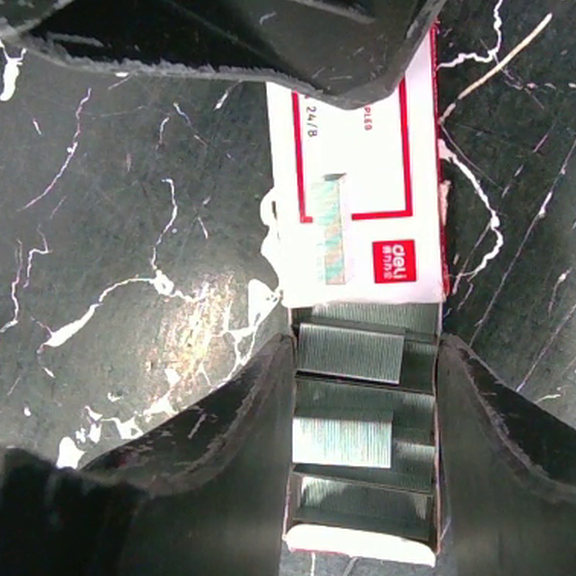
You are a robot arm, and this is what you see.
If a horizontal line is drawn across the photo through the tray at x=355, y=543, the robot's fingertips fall above it.
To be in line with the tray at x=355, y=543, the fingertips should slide 4 millimeters left.
